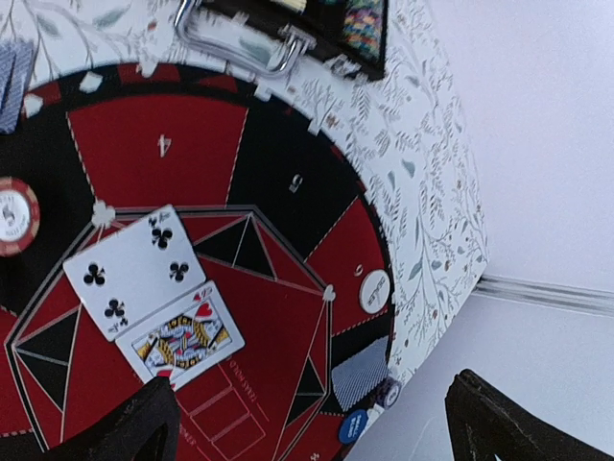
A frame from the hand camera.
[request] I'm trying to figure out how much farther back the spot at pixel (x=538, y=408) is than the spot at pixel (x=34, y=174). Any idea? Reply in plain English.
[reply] By about 18.4cm.
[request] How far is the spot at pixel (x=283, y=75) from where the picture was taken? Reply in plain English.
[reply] That's 25.8cm.
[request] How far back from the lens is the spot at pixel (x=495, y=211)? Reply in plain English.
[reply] 52.0cm or so.
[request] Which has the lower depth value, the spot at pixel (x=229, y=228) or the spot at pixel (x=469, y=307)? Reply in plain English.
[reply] The spot at pixel (x=229, y=228) is closest.
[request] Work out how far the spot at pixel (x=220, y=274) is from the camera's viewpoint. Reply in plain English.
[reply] About 23.5cm.
